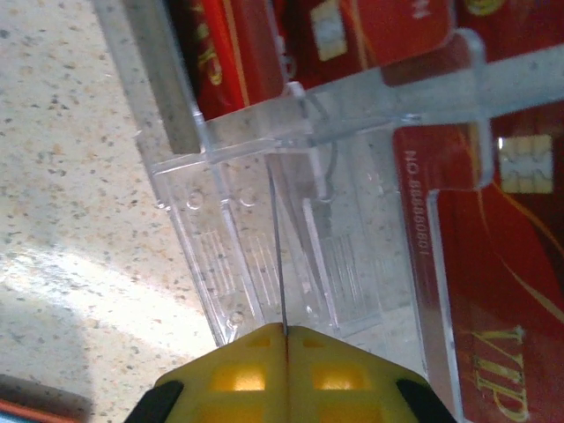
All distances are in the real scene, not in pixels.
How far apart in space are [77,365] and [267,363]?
14.5 cm

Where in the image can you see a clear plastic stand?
(265, 256)

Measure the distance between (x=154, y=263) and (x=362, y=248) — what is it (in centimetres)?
9.6

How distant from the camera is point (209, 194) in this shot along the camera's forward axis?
0.494 feet

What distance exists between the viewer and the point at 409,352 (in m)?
0.174

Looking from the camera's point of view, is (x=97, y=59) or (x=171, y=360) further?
(x=171, y=360)

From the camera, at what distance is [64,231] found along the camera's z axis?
0.493 ft

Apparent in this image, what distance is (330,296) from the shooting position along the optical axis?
0.546 ft

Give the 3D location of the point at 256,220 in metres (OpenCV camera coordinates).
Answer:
(-0.012, 0.003, 0.156)

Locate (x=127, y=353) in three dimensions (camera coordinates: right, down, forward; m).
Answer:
(-0.077, 0.068, 0.169)

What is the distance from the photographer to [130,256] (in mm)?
156

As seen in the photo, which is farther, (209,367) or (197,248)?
(197,248)

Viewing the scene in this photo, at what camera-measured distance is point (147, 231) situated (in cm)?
15.3

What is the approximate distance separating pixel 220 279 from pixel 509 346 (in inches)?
4.58

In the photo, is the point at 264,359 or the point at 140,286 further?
the point at 140,286

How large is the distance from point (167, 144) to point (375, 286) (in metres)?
0.114

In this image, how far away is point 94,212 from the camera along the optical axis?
5.87 inches

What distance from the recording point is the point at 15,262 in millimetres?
152
